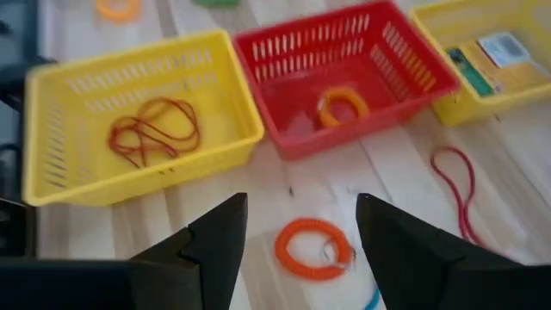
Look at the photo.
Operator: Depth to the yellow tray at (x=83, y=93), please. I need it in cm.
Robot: Roughly 23.4 cm from the viewpoint.
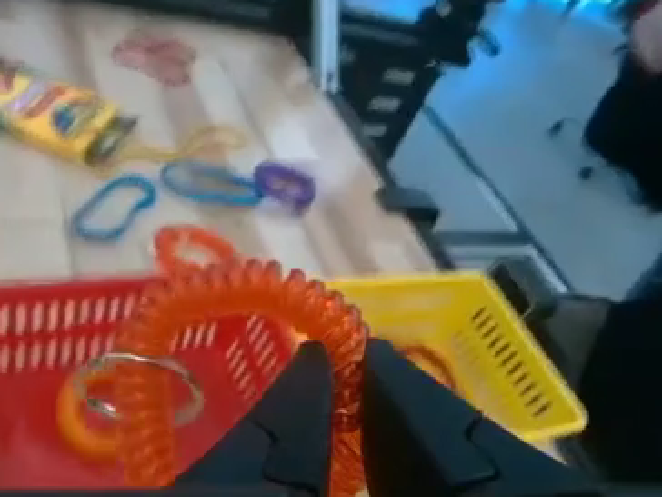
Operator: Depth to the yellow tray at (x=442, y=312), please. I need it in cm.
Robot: Roughly 38.8 cm from the viewpoint.
